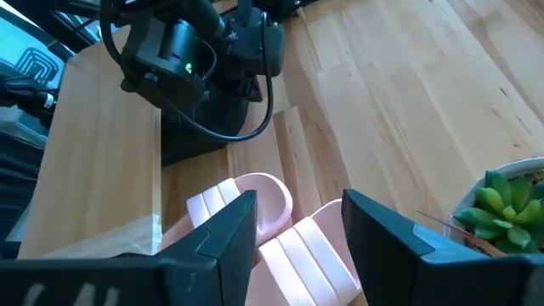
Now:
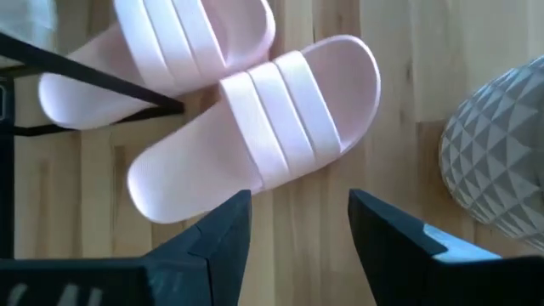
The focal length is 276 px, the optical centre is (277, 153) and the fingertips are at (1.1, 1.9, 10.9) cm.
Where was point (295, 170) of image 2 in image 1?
out of view
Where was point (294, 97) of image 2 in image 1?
[313, 253]
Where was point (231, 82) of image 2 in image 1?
[266, 247]
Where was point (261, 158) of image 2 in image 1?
[297, 305]
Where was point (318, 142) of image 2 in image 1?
[337, 285]
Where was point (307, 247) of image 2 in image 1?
out of view
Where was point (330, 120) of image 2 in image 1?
[342, 265]
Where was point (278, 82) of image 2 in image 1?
[300, 244]
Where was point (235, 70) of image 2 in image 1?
[267, 237]
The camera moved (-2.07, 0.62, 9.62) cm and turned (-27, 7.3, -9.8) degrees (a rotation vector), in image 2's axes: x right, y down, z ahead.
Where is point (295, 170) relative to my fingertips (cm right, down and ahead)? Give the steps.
In image 1: out of view, so can't triangulate
Depth by eye ≈ 21.8 cm
Right of the camera = (x - centre x) × depth / focal length = (295 - 277) × 21.8 / 276 = 1.4 cm
Down from the camera = (y - centre y) × depth / focal length = (170 - 153) × 21.8 / 276 = 1.3 cm
From the fingertips = (right, down, depth) - fingertips = (1.4, 1.3, 21.8) - (1.1, 1.9, 10.9) = (0.3, -0.6, 10.9) cm
Is that point where the fingertips would close? no
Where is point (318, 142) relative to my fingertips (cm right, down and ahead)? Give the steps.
In image 1: (337, 285)
Lens distortion: small
With the camera's turn undone = (337, 285) rotated by (27, -7.3, 9.8) degrees = (286, 150)
Shift in x = 286 - 318 = -32 px
Pixels from centre = 286 - 277 = 9 px
Depth = (focal length × move right - pixels from centre × move ahead) / shift = (276 × (-2.07) - 9 × 9.62) / (-32) = (-571.32 - 86.58) / (-32) = -657.9 / (-32) = 20.6 cm
Right of the camera = (x - centre x) × depth / focal length = (318 - 277) × 20.6 / 276 = 3.1 cm
Down from the camera = (y - centre y) × depth / focal length = (142 - 153) × 20.6 / 276 = -0.8 cm
From the fingertips = (right, down, depth) - fingertips = (3.1, -0.8, 20.6) - (1.1, 1.9, 10.9) = (2.0, -2.7, 9.7) cm
Is that point where the fingertips would close? no
